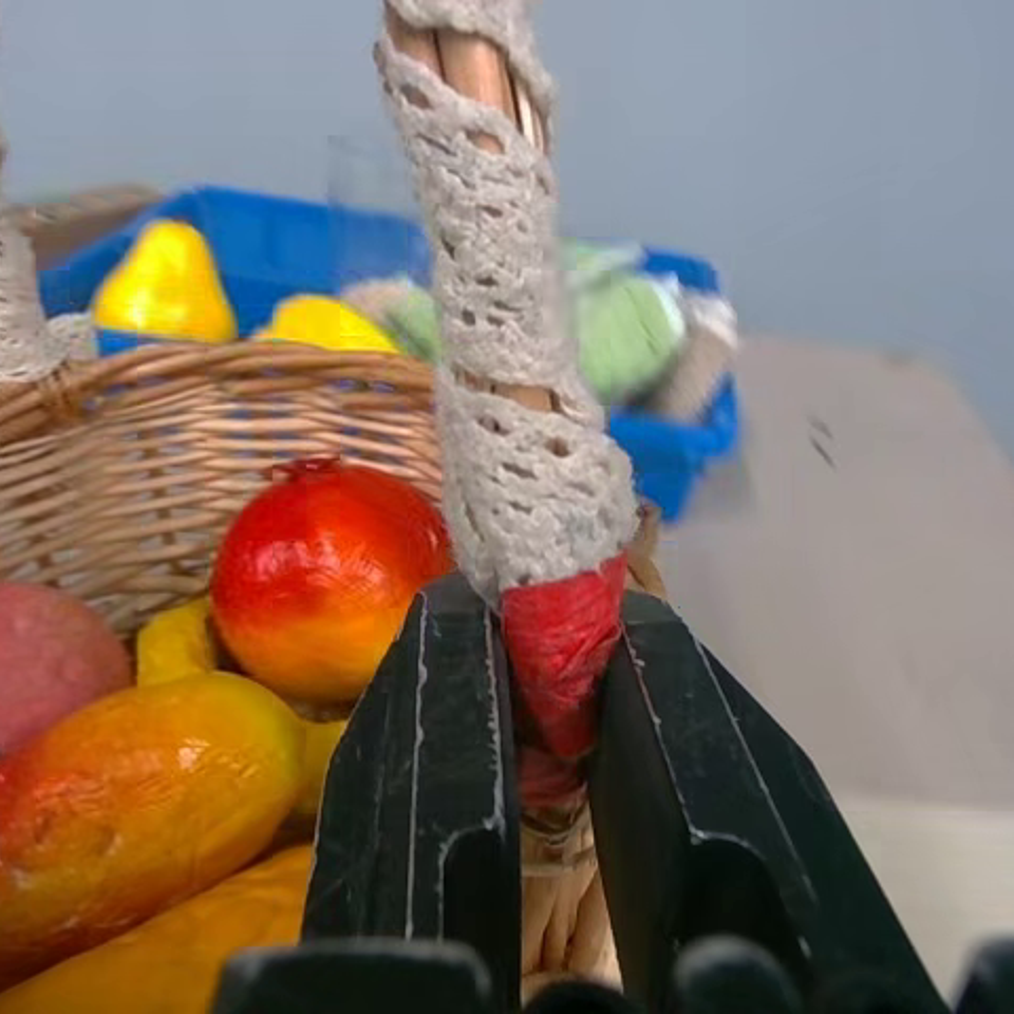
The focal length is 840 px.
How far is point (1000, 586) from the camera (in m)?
0.415
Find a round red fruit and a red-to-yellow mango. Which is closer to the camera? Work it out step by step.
Round red fruit: pixel (326, 575), depth: about 21.3 cm
Red-to-yellow mango: pixel (60, 812), depth: about 16.3 cm
Compare the depths: 16.3 < 21.3
Answer: red-to-yellow mango
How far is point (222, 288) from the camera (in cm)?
49.6
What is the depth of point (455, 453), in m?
0.077
